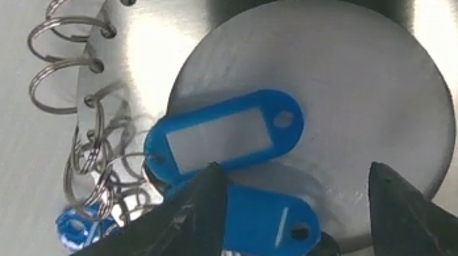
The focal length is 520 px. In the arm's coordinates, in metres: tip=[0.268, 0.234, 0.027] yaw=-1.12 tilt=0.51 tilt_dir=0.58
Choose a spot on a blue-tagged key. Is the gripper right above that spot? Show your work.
Blue-tagged key: pixel (249, 129)
Going straight down, the gripper lands at: (300, 158)
Gap right in the picture ≈ -0.014 m
Gap up in the picture ≈ 0.011 m
Picture right, in the arm's axes = (cos(yaw), sin(yaw)) = (cos(-1.12), sin(-1.12)) = (0.436, -0.900)
Picture up, in the arm's axes = (-sin(yaw), cos(yaw)) = (0.900, 0.436)
Move = gap right × picture right + gap up × picture up = -0.014 × (0.436, -0.900) + 0.011 × (0.900, 0.436) = (0.004, 0.017) m
New position = tip + move = (0.268, 0.234) + (0.004, 0.017) = (0.272, 0.251) m
Distance to move = √(0.004² + 0.017²) = 0.017 m
Lined up (within 0.02 m)? 0.017 < 0.02, so yes
